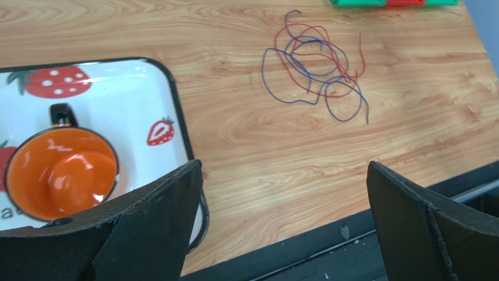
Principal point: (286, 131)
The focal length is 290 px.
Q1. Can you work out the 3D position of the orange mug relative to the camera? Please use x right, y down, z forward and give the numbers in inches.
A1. (-10.0, 1.9, 12.9)

